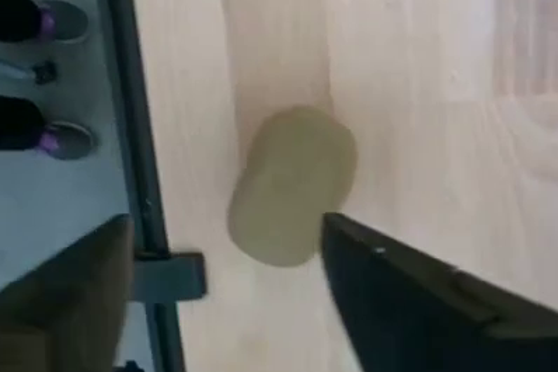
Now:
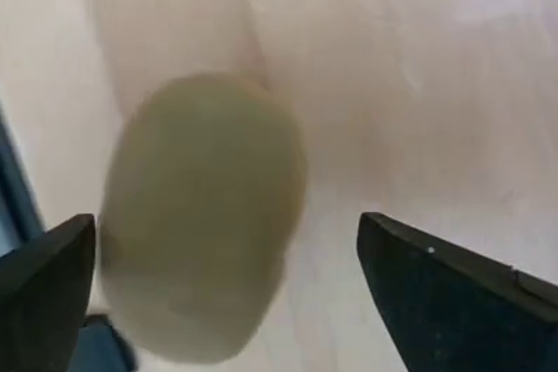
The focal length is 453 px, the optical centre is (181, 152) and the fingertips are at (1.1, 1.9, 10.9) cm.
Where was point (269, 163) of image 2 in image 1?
[334, 166]
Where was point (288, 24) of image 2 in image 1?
[349, 79]
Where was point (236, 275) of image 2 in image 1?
[306, 225]
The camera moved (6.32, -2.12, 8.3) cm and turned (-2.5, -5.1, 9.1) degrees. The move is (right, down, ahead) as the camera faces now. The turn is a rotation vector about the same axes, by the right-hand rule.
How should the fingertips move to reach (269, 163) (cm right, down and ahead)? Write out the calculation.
Match in image 1: (334, 166)
Lens distortion: small
With the camera's turn undone = (334, 166) rotated by (2.5, 5.1, -9.1) degrees = (379, 118)
Parallax in x = 379 − 269 = 110 px
Pixels from centre = 379 − 181 = 198 px
Depth = (focal length × move right − pixels from centre × move ahead) ÷ parallax = (453 × 6.32 − 198 × 8.3) ÷ 110 = (2862.96 − 1643.4) ÷ 110 = 1219.56 ÷ 110 = 11.1 cm
Right of the camera = (x − centre x) × depth ÷ focal length = (269 − 181) × 11.1 ÷ 453 = 2.2 cm
Down from the camera = (y − centre y) × depth ÷ focal length = (163 − 152) × 11.1 ÷ 453 = 0.3 cm
Offset = (right, down, depth) − fingertips = (2.2, 0.3, 11.1) − (1.1, 1.9, 10.9) = (1.1, -1.6, 0.2) cm
Would the fingertips close on that exact spot? maybe
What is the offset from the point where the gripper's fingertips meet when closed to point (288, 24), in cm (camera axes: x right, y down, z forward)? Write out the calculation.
Match in image 1: (349, 79)
Lens distortion: small
With the camera's turn undone = (349, 79) rotated by (2.5, 5.1, -9.1) degrees = (382, 25)
Parallax in x = 382 − 288 = 94 px
Pixels from centre = 382 − 181 = 201 px
Depth = (focal length × move right − pixels from centre × move ahead) ÷ parallax = (453 × 6.32 − 201 × 8.3) ÷ 94 = (2862.96 − 1668.3) ÷ 94 = 1194.66 ÷ 94 = 12.7 cm
Right of the camera = (x − centre x) × depth ÷ focal length = (288 − 181) × 12.7 ÷ 453 = 3.0 cm
Down from the camera = (y − centre y) × depth ÷ focal length = (24 − 152) × 12.7 ÷ 453 = -3.6 cm
Offset = (right, down, depth) − fingertips = (3.0, -3.6, 12.7) − (1.1, 1.9, 10.9) = (1.9, -5.5, 1.8) cm
Would the fingertips close on that exact spot? no
